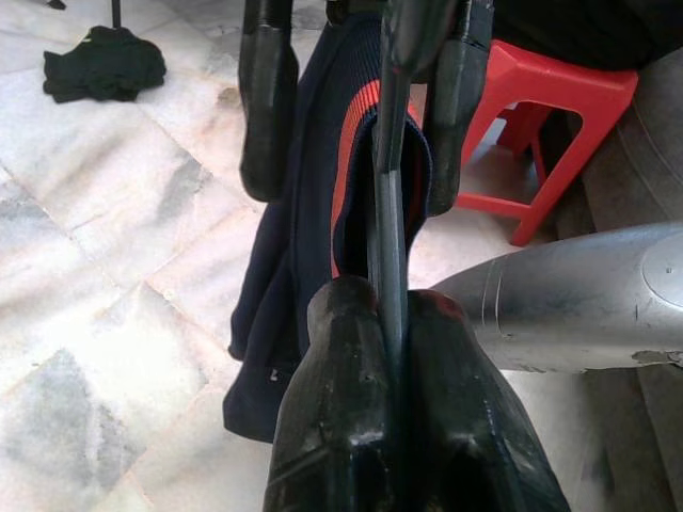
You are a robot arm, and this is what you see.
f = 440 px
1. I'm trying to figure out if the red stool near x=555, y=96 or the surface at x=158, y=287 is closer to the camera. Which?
the red stool near x=555, y=96
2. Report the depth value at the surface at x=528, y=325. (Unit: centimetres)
31.3 cm
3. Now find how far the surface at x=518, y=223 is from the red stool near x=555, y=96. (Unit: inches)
16.4 in
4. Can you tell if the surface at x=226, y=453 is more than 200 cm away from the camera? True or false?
false
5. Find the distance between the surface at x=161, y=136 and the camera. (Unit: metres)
1.047 m
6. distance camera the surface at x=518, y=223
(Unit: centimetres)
109.6 cm
